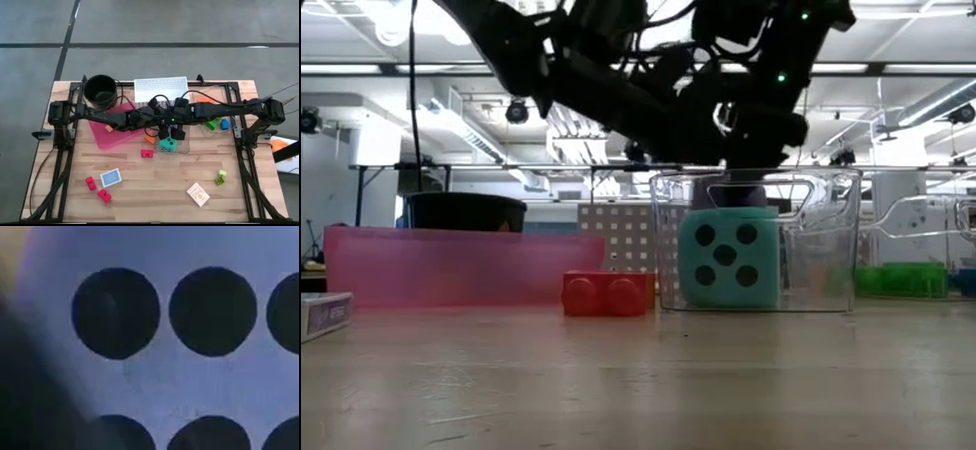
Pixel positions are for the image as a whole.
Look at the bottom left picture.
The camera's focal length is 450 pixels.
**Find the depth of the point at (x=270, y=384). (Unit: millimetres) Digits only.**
94

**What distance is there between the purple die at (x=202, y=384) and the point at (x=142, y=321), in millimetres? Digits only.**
18

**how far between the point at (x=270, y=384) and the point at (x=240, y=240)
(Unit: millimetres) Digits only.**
30

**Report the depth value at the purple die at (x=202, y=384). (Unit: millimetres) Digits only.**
93

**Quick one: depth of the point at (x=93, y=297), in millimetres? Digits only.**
91

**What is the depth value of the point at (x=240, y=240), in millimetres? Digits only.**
90

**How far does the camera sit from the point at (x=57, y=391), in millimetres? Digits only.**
93

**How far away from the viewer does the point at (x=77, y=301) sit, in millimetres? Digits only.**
91

